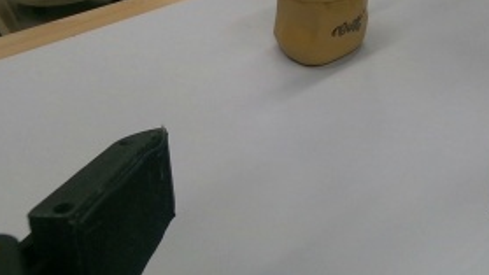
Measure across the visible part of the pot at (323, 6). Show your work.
Real size: about 7.4 cm
Edges: (277, 2), (365, 7)
Size in pixels = sqrt((365 - 277)^2 + (7 - 2)^2) = 88 px
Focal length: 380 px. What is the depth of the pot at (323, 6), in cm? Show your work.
Distance from the camera = focal length * real size / size in pixels = 380 * 7.4 / 88 = 32.0 cm
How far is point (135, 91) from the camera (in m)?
0.321
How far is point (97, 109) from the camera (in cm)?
30.6
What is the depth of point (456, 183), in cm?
24.2
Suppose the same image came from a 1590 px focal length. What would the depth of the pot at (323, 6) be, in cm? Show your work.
Distance from the camera = focal length * real size / size in pixels = 1590 * 7.4 / 88 = 133.7 cm
